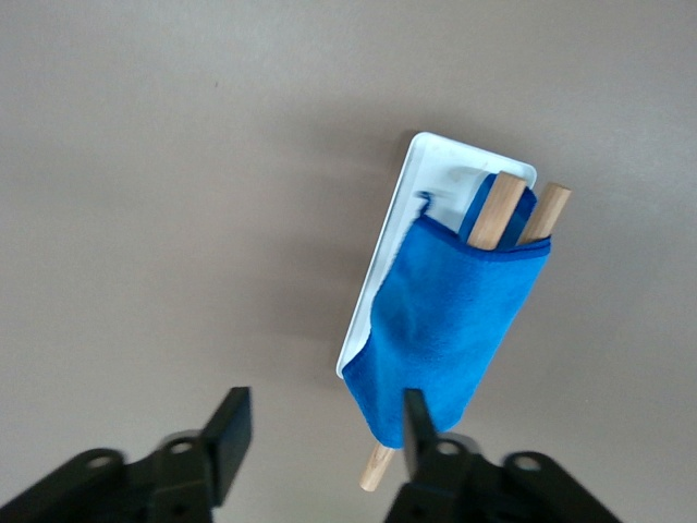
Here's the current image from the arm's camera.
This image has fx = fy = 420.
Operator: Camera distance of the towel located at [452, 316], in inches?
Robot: The depth is 10.1 in.
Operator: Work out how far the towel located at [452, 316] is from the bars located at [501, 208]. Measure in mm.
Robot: About 71 mm.
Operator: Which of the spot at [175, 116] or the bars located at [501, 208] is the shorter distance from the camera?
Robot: The bars located at [501, 208], it seems.
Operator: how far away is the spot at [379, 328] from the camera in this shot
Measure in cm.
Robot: Roughly 30.4 cm.
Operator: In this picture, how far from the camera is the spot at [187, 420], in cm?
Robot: That's 44.9 cm.
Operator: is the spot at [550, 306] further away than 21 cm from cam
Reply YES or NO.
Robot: YES
